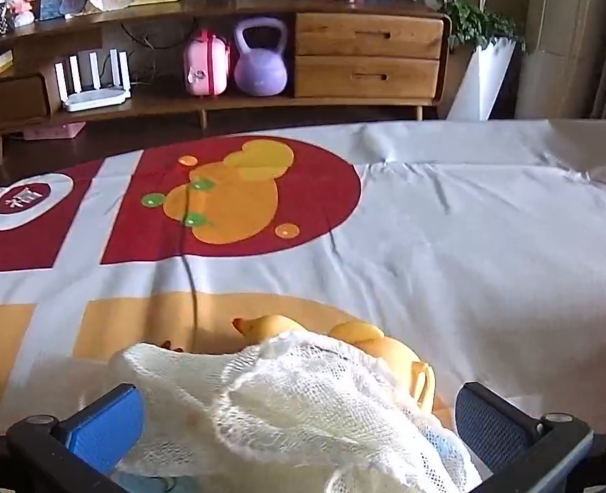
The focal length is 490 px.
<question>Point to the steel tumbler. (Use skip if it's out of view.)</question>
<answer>skip</answer>
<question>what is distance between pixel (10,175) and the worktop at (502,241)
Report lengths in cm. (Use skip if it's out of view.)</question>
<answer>163.0</answer>
